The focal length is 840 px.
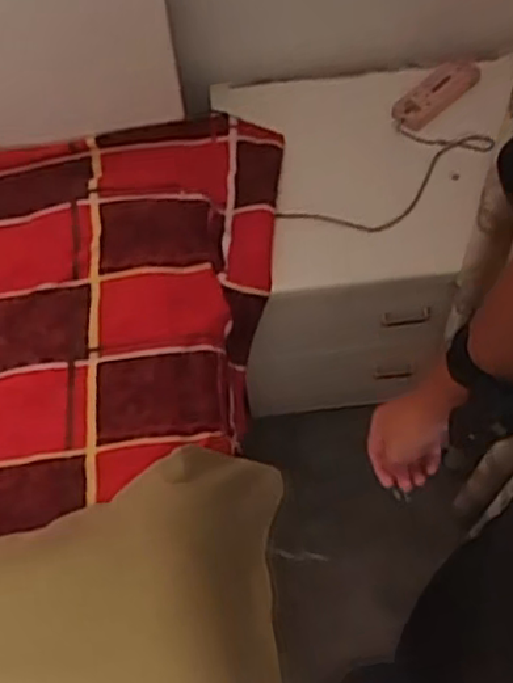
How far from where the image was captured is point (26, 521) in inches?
37.96

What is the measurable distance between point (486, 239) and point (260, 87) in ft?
1.450

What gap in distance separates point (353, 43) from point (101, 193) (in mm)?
429

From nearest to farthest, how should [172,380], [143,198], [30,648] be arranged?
[30,648] → [172,380] → [143,198]

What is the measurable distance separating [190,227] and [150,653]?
1.864 feet

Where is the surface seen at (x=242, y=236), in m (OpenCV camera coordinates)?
(-0.018, -0.136, 1.117)

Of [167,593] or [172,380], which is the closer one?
[167,593]

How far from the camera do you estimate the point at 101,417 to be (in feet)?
3.381

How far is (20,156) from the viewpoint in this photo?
1193 millimetres

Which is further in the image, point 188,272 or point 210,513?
point 188,272

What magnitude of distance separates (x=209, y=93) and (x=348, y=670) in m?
0.918

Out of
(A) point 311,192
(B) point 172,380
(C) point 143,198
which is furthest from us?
(A) point 311,192

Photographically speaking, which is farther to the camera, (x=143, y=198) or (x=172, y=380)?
(x=143, y=198)

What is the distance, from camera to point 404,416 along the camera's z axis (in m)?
0.721

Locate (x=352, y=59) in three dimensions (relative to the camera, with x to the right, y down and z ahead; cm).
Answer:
(14.2, -41.4, 127.5)

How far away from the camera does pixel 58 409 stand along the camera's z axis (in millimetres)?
1041

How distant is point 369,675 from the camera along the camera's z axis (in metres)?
1.257

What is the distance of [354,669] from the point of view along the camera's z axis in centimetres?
127.1

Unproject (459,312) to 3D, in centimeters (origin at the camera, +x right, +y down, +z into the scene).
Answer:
(27.8, -3.9, 114.3)

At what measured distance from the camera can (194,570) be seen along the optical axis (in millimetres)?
832

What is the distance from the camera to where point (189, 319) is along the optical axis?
107.2cm

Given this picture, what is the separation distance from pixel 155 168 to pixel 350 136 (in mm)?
316

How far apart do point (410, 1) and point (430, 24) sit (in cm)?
5.4
